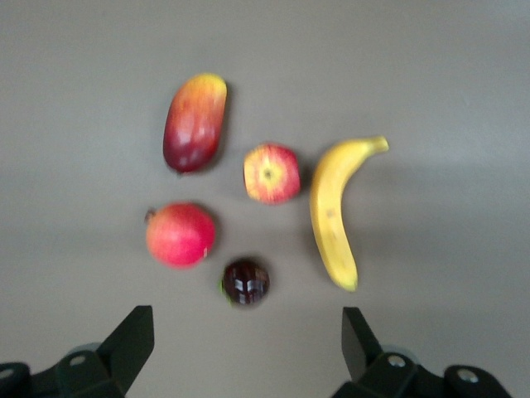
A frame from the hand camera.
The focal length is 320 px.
Does the apple at (271, 173) fit in 5 cm of space side to side? Answer: no
What's the as-the-crow-flies distance from the apple at (271, 173) to the banana at (344, 157)? Answer in centimeters. Round it. Answer: 9 cm
